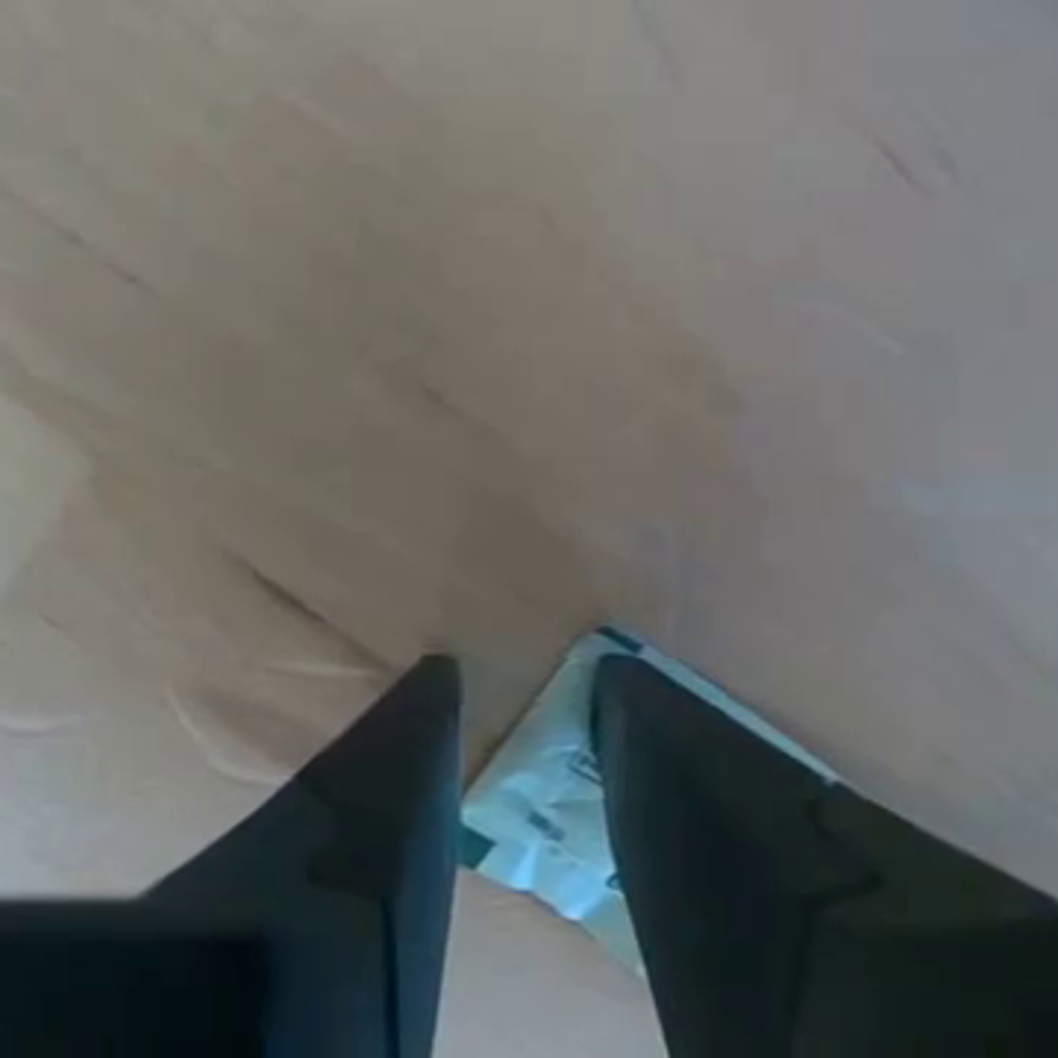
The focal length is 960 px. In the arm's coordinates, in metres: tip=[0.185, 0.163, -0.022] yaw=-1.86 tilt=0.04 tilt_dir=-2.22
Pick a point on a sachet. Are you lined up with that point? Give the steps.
Sachet: pixel (539, 789)
Where the gripper would land: (526, 687)
Offset right in the picture: about 0.001 m
Offset up in the picture: about -0.009 m
Picture right, in the arm's axes = (cos(yaw), sin(yaw)) = (cos(-1.86), sin(-1.86)) = (-0.285, -0.958)
Picture up, in the arm's axes = (-sin(yaw), cos(yaw)) = (0.958, -0.285)
Move = offset right * picture right + offset up * picture up = 0.001 * (-0.285, -0.958) + (-0.009) * (0.958, -0.285) = (-0.009, 0.002) m
New position = tip + move = (0.185, 0.163) + (-0.009, 0.002) = (0.176, 0.165) m
Length of the move = sqrt((-0.009)^2 + 0.002^2) = 0.009 m
Lined up (within 0.02 m)? 0.009 < 0.02, so yes
